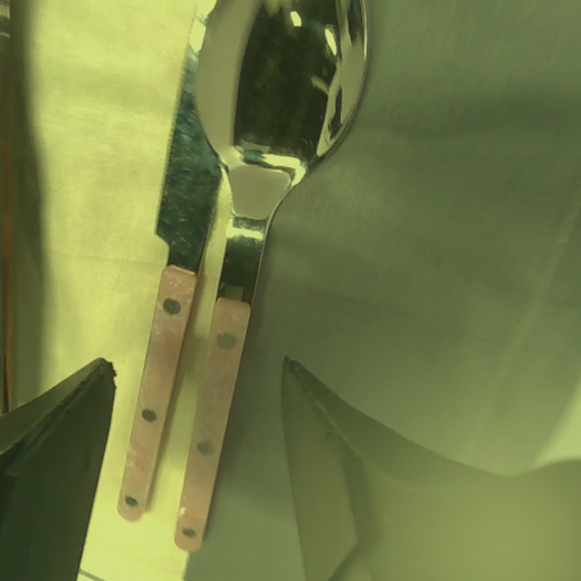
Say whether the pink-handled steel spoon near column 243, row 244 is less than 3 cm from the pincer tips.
Nope.
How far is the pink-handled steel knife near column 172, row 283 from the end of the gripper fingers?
3.2 cm.
